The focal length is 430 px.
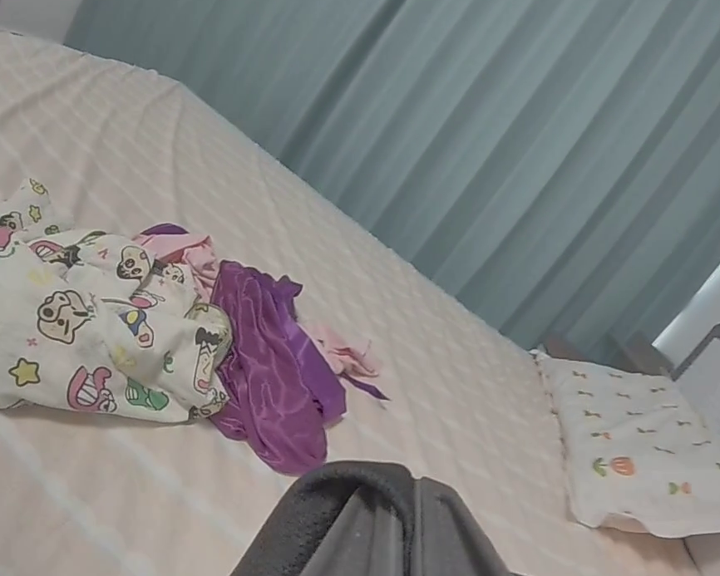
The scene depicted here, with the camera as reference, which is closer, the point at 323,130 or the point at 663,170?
the point at 663,170

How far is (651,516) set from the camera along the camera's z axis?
581mm

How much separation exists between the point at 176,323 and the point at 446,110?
4.523ft

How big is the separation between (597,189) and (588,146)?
15.7 centimetres

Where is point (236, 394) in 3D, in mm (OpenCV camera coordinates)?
(-124, 106, 422)

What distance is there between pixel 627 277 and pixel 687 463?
37.55 inches

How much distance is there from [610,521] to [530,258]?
1070mm

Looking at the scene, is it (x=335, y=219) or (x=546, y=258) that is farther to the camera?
(x=546, y=258)

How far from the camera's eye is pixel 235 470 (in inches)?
15.06

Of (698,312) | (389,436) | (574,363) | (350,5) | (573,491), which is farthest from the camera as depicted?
(350,5)

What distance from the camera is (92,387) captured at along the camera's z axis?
0.317 m

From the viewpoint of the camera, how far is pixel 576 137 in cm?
136.2

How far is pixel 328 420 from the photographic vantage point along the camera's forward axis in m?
0.493

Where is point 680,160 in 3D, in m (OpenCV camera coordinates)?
(1.150, -0.458, 1.264)

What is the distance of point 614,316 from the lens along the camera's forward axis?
1.476 m

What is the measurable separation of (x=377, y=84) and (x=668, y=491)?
1547 millimetres

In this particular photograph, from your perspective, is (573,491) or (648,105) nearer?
(573,491)

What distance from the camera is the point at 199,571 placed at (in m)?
0.283

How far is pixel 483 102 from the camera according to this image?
4.705ft

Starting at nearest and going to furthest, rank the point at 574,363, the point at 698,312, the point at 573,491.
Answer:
the point at 573,491
the point at 574,363
the point at 698,312

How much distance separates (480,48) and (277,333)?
1.391 meters

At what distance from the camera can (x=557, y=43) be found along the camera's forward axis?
51.39 inches

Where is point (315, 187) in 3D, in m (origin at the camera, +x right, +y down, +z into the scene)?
(-0.182, -0.401, 1.702)
